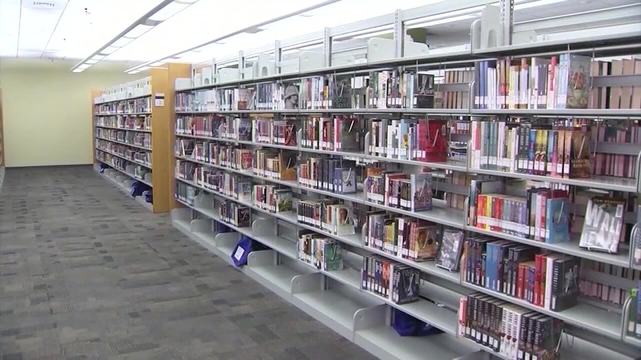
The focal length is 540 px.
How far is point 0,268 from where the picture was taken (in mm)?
5977

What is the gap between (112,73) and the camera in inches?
701

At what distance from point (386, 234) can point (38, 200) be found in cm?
895

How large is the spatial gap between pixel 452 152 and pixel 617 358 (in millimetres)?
1691

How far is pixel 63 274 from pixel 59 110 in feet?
42.6

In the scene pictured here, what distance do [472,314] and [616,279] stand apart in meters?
0.82

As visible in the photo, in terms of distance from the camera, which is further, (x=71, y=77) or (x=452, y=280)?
(x=71, y=77)

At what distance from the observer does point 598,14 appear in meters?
8.05

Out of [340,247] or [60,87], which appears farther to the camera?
[60,87]

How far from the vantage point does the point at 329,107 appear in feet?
14.8

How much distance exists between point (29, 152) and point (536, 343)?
57.1ft

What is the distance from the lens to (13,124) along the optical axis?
16516mm

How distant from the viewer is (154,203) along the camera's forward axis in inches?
368

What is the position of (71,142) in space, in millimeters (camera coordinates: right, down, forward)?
(-8030, -1211, 17516)

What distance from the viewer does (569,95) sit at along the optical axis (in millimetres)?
2748

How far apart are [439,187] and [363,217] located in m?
0.85

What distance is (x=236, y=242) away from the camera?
671 cm

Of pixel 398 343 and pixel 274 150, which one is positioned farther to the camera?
pixel 274 150

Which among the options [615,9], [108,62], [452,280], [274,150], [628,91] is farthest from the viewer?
[108,62]

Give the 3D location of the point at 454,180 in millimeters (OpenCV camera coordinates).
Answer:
(964, 2, 3910)

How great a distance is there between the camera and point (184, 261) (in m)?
6.32

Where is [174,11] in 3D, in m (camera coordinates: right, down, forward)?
(-1.61, -1.87, 5.99)

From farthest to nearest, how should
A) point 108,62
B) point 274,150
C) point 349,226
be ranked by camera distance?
point 108,62 > point 274,150 > point 349,226
